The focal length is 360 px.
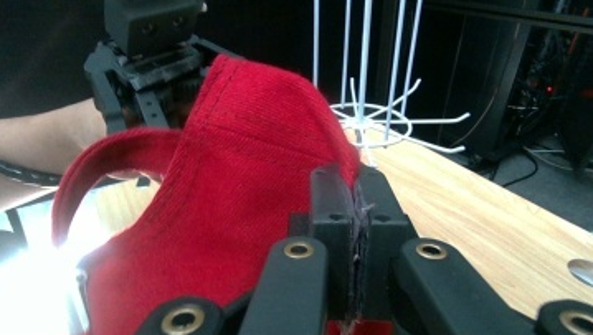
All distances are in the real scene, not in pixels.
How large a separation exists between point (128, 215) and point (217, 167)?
19.06 inches

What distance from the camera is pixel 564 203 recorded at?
1.54 m

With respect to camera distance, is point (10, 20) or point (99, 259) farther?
point (10, 20)

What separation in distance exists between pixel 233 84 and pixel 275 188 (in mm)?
43

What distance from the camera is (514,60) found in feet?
4.91

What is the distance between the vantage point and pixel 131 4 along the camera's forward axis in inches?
7.30

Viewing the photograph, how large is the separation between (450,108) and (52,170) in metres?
1.77

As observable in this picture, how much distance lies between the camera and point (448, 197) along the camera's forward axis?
58.8cm

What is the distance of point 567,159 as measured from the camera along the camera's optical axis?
173.9 centimetres

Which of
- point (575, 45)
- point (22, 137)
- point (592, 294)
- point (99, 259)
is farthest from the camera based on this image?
point (575, 45)

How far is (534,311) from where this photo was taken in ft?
1.30

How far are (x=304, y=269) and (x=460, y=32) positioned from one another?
69.57 inches

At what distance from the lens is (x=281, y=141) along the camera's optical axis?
13.6 cm

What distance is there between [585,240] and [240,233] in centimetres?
56.4

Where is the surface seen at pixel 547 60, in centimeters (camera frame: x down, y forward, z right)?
(-52.3, 170.9, 122.1)

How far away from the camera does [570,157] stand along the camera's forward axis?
1.69 metres

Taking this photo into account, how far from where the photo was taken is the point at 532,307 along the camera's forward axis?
40.0 cm

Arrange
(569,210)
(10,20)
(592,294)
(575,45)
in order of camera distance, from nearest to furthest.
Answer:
(592,294) → (10,20) → (569,210) → (575,45)

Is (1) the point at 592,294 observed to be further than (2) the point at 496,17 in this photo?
No

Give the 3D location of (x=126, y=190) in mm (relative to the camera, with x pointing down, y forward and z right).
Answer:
(40, 616, -288)

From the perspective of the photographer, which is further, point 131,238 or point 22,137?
point 22,137

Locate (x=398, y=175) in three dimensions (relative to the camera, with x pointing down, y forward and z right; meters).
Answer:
(0.015, 0.647, 0.186)

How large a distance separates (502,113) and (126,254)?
1816 millimetres
